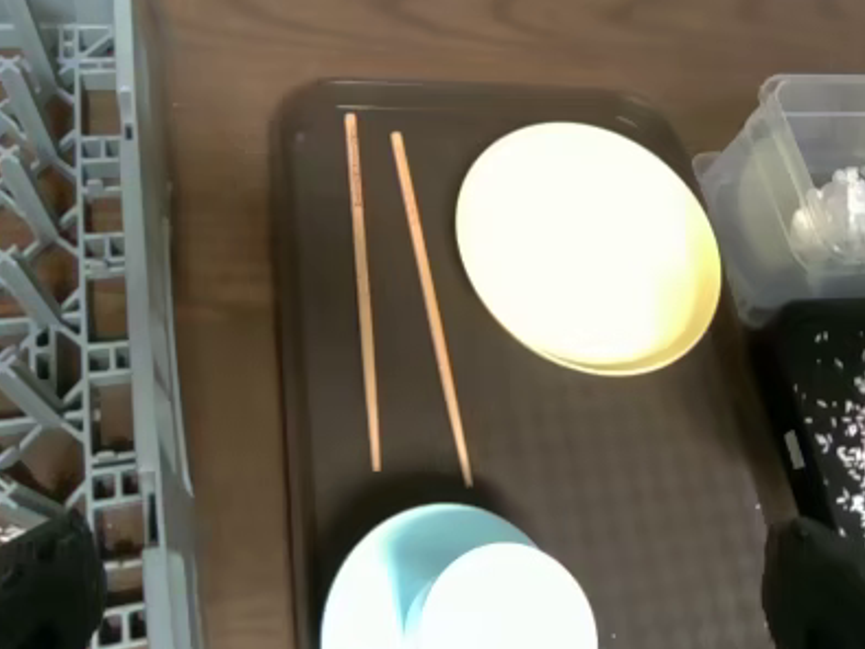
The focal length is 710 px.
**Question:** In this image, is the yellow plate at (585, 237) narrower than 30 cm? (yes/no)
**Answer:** Yes

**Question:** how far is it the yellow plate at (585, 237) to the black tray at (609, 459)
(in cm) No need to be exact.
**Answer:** 15

